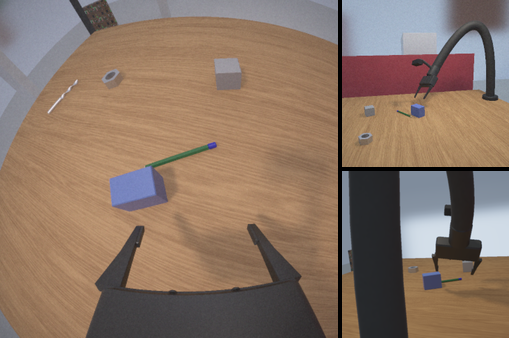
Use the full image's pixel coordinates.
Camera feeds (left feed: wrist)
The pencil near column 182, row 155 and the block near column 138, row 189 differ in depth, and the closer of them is the block.
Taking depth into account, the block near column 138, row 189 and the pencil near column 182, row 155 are 3.1 inches apart.
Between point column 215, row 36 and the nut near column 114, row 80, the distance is 9.9 inches.
